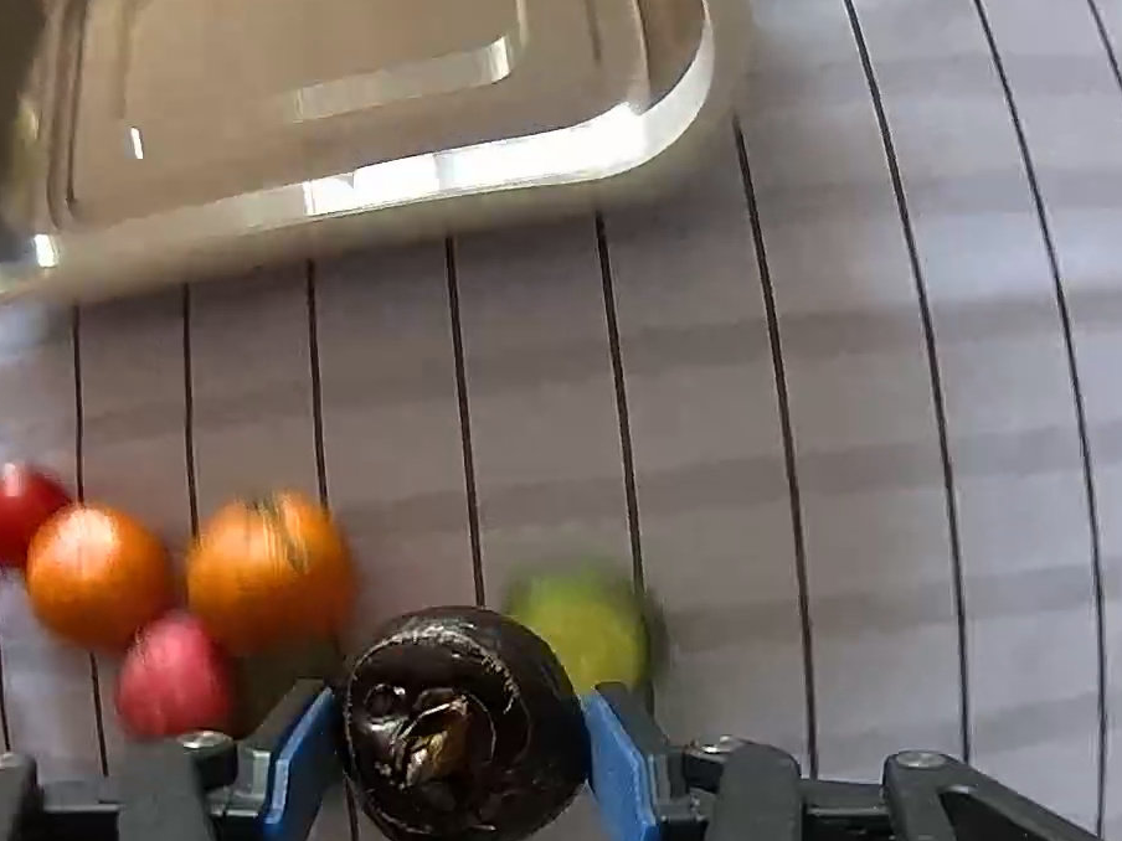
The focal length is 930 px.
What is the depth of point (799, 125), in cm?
22.6
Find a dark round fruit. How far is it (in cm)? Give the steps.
Pixel: (458, 723)
Endpoints: (352, 778), (567, 679)
Apparent size = √((567 - 352)² + (778 - 679)²) = 237 px
Actual size ≈ 3.4 cm
Depth = focal length × actual size / apparent size = 930 × 3.4 / 237 = 13.3 cm
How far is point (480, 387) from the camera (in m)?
0.243
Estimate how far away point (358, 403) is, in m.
0.250
